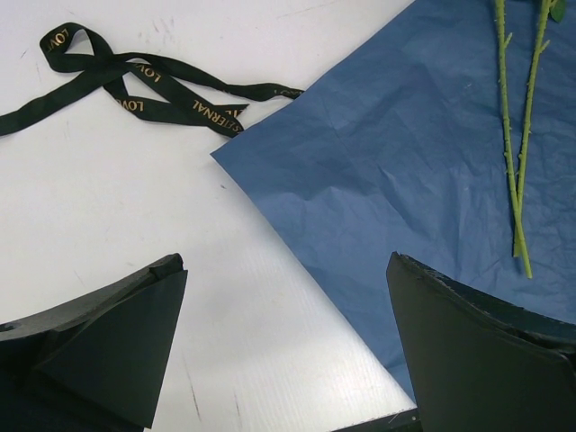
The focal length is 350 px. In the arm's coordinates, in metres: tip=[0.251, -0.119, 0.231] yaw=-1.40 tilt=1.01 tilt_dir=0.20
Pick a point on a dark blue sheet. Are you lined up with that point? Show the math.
Dark blue sheet: pixel (381, 164)
Where the gripper would land, going straight down: (298, 264)
Offset right in the image ~ 0.083 m
Offset up in the image ~ 0.099 m
Image right, in the arm's axes = (cos(yaw), sin(yaw)) = (cos(-1.40), sin(-1.40)) = (0.170, -0.985)
Image up, in the arm's axes = (-sin(yaw), cos(yaw)) = (0.985, 0.170)
Move = offset right * image right + offset up * image up = 0.083 * (0.170, -0.985) + 0.099 * (0.985, 0.170) = (0.112, -0.065) m
New position = tip + move = (0.251, -0.119) + (0.112, -0.065) = (0.363, -0.184) m
Length of the move = sqrt(0.112**2 + (-0.065)**2) = 0.129 m
Lined up (within 0.02 m)? 0.129 >= 0.02, so no
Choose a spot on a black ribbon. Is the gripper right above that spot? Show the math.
Black ribbon: pixel (103, 69)
Where the gripper would land, going straight down: (298, 264)
Offset right in the image ~ -0.223 m
Offset up in the image ~ 0.220 m
Image right, in the arm's axes = (cos(yaw), sin(yaw)) = (cos(-1.40), sin(-1.40)) = (0.170, -0.985)
Image up, in the arm's axes = (-sin(yaw), cos(yaw)) = (0.985, 0.170)
Move = offset right * image right + offset up * image up = -0.223 * (0.170, -0.985) + 0.220 * (0.985, 0.170) = (0.179, 0.257) m
New position = tip + move = (0.251, -0.119) + (0.179, 0.257) = (0.430, 0.138) m
Length of the move = sqrt(0.179**2 + 0.257**2) = 0.313 m
Lined up (within 0.02 m)? 0.313 >= 0.02, so no
